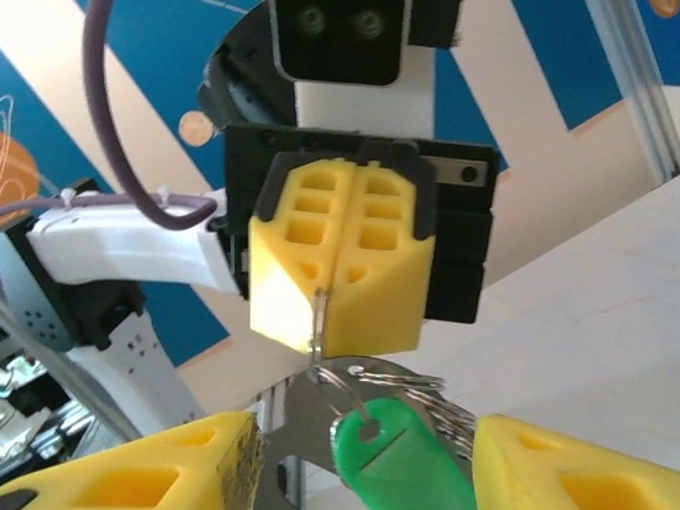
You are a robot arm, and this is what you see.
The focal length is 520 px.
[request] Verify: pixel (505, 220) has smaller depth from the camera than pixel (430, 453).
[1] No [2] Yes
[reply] [1]
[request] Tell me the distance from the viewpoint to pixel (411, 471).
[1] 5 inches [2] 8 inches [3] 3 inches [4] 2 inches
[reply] [1]
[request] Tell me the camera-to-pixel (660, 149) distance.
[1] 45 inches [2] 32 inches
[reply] [2]
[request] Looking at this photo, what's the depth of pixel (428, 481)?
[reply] 5 inches
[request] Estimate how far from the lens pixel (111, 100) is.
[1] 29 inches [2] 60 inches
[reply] [1]
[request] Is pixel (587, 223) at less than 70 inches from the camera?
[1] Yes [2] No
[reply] [1]
